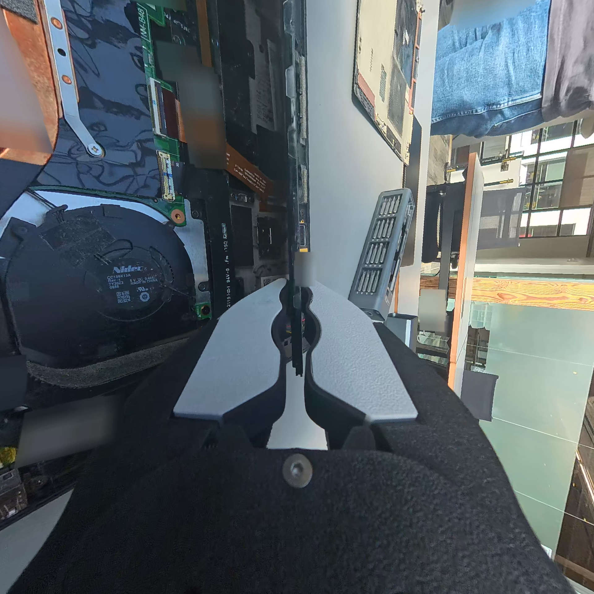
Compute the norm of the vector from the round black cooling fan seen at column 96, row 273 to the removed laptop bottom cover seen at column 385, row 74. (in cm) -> 39.7 centimetres.
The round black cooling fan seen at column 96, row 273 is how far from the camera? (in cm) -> 9.6 centimetres.
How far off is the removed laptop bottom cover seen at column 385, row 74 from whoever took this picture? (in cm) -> 31.4 centimetres.
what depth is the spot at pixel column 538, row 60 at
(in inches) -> 22.1 inches.
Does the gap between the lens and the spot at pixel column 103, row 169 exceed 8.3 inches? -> No.
